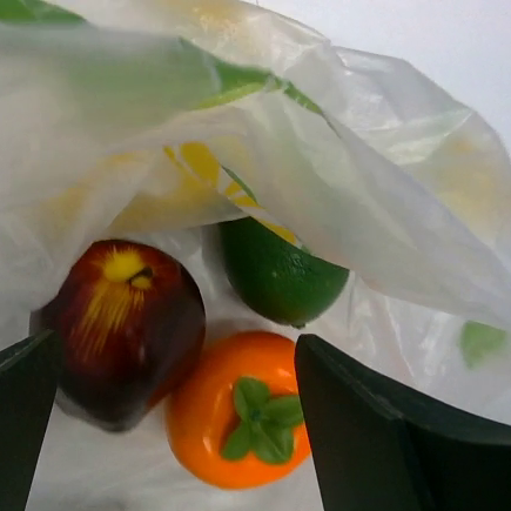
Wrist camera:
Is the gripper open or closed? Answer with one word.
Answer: Open
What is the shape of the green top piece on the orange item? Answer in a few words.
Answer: Four-lobed, like a clover
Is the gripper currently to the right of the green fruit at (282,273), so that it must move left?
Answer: No.
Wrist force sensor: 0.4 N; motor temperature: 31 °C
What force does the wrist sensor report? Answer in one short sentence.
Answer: The wrist force sensor reads 0.4 N.
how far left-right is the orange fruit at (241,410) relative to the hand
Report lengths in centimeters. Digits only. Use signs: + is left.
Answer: -2.8
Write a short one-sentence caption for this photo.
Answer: A black gripper reaches toward three colorful fruits in a thin plastic bag.
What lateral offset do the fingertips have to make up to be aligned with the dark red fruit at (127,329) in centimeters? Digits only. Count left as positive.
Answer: 1.9
